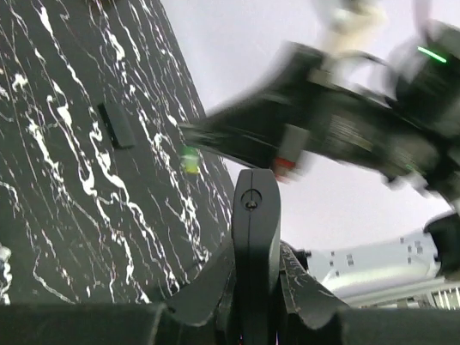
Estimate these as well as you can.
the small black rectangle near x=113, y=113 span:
60 millimeters.
